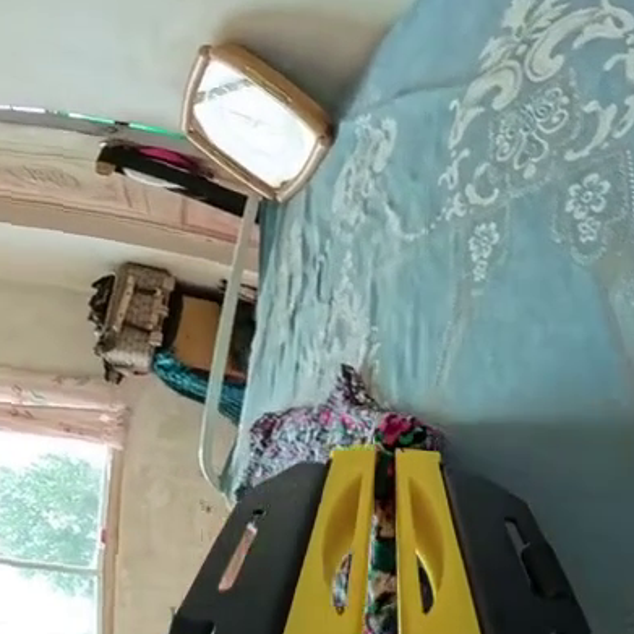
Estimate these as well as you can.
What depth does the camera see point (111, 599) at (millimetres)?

Approximately 3431 mm.

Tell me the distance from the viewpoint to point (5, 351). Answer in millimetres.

3532 mm, roughly.

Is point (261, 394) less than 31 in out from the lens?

nope

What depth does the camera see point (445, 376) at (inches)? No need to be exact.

Roughly 19 in from the viewpoint.

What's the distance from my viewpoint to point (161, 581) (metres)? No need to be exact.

Point (161, 581) sits about 3.59 m away.

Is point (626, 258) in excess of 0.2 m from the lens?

yep

